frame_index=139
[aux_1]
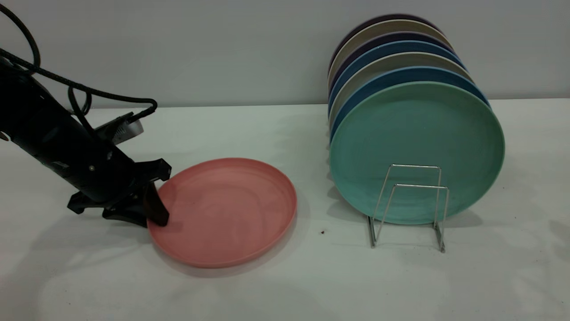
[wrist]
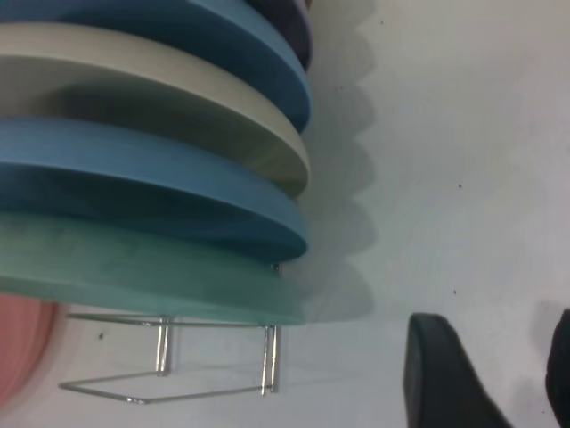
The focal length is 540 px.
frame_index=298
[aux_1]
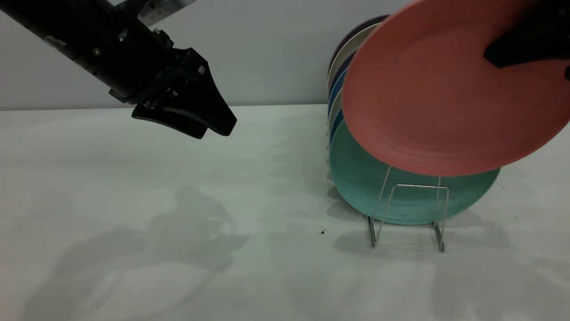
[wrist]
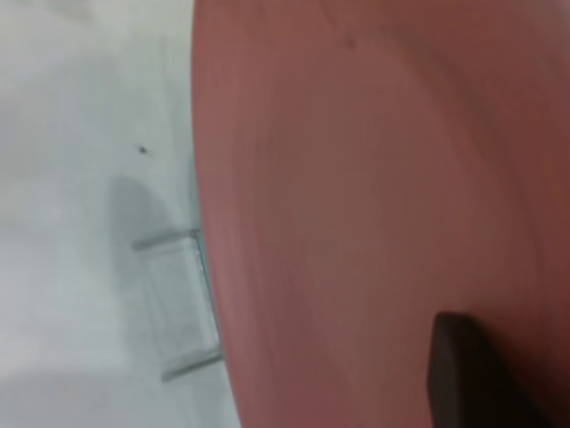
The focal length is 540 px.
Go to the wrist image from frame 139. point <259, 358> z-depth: 34.7cm
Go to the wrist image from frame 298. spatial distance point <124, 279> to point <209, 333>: 6.6cm
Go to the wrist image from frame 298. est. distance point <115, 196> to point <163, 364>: 11.4cm
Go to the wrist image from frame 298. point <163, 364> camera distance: 34.3cm
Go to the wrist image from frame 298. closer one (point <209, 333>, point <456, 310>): Point <456, 310>
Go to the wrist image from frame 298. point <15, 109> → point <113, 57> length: 7.7cm
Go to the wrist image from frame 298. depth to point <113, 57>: 38.3cm
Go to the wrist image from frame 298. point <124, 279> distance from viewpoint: 34.6cm
